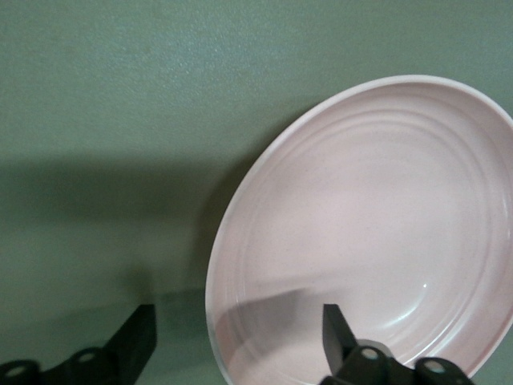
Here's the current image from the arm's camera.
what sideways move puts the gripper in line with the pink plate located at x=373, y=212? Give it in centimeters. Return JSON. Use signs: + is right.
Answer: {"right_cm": 7.3}
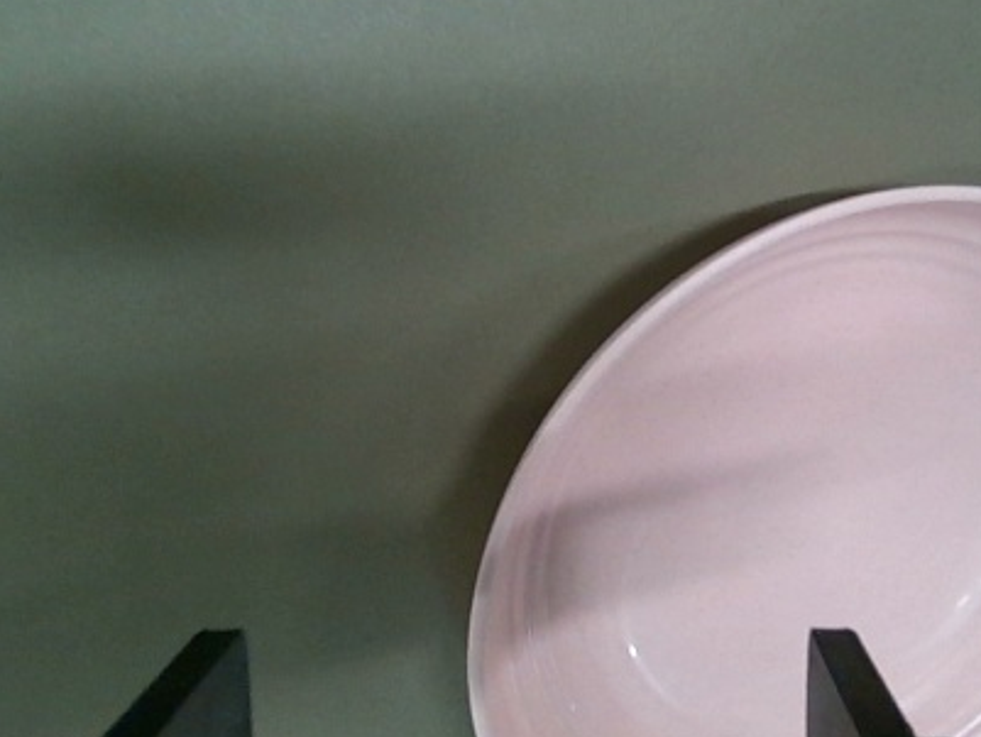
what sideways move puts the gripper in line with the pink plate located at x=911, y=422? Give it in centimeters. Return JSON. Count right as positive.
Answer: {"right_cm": 9.2}
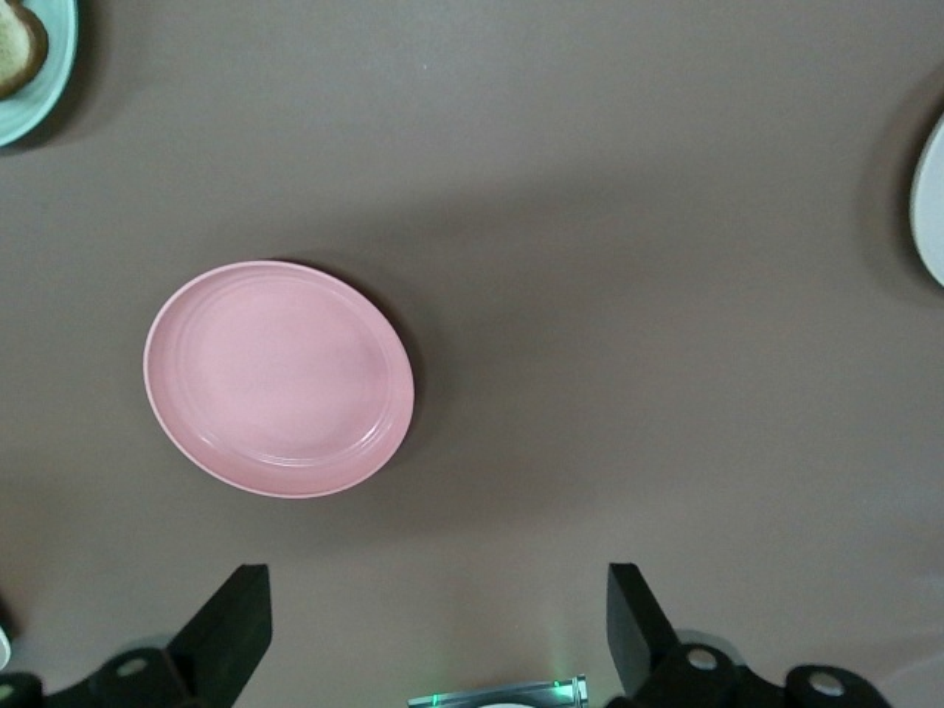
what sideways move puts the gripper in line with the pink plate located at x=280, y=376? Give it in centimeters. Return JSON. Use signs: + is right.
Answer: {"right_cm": -14.4}
